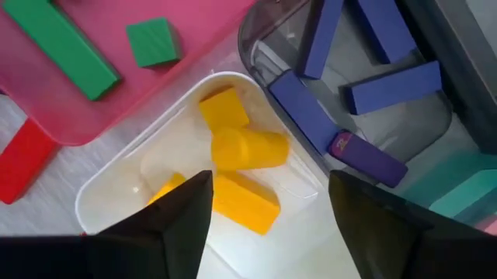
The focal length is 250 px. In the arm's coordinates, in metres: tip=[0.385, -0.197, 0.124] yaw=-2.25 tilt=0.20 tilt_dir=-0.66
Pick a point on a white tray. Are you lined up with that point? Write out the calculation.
White tray: at (116, 193)
Going straight down, the gripper lands at: (263, 150)
Gap right in the image ≈ -0.111 m
Gap up in the image ≈ -0.036 m
Image right, in the arm's axes = (cos(yaw), sin(yaw)) = (cos(-2.25), sin(-2.25)) = (-0.628, -0.778)
Image up, in the arm's axes = (-sin(yaw), cos(yaw)) = (0.778, -0.628)
Move = gap right × image right + gap up × image up = -0.111 × (-0.628, -0.778) + (-0.036) × (0.778, -0.628) = (0.042, 0.109) m
Goal = tip + move = (0.385, -0.197) + (0.042, 0.109) = (0.427, -0.088) m
Distance to move = √(0.042² + 0.109²) = 0.117 m
Lined up (within 0.02 m)? 0.117 ≥ 0.02, so no
